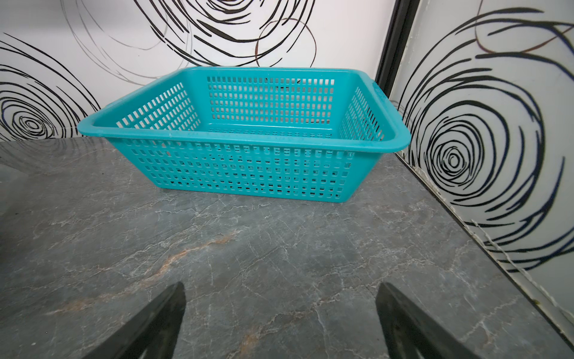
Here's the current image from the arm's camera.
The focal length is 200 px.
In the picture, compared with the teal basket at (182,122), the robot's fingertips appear lower.
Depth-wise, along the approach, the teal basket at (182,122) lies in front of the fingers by 31cm.
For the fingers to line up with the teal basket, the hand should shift 19cm to the left.
